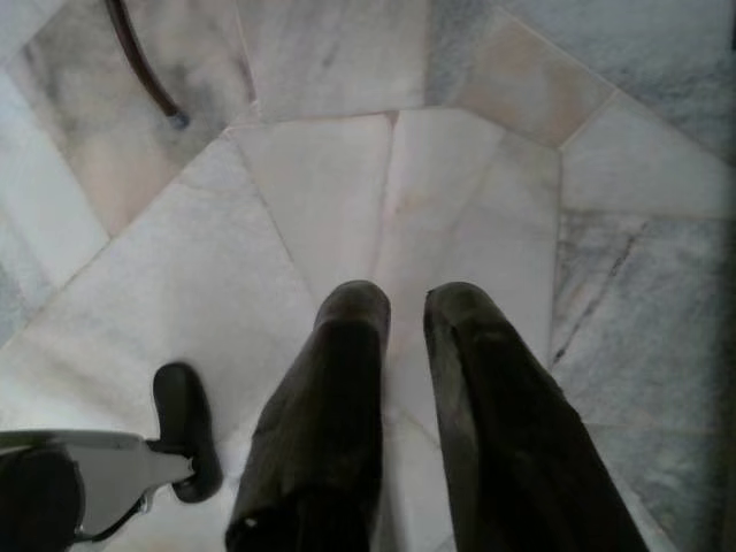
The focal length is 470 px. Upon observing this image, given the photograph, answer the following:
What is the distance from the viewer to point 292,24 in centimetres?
66.9

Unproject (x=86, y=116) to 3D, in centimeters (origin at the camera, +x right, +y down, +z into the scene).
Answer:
(-41.8, -23.3, 68.6)

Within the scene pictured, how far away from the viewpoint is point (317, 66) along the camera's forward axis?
66.5 cm

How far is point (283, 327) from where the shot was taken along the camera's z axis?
65.2 centimetres

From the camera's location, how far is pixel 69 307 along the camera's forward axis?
0.678m

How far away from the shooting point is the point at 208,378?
0.658 metres

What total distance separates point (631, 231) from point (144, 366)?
71.6 centimetres

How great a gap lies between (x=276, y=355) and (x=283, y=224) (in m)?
0.186

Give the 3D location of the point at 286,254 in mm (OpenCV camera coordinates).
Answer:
(-113, -25, 656)

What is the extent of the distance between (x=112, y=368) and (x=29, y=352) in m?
0.132

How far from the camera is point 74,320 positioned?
0.677m

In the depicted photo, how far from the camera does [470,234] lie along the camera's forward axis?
0.645 metres

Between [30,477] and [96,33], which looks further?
[96,33]

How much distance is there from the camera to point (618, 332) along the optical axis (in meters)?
0.633

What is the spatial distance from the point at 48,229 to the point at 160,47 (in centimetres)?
31.7

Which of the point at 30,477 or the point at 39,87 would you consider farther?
the point at 39,87

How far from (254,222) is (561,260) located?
0.435 metres

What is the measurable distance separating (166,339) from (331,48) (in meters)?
0.484

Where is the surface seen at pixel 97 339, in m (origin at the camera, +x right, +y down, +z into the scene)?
(-0.394, 0.098, 0.673)

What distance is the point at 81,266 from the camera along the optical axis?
0.679 m
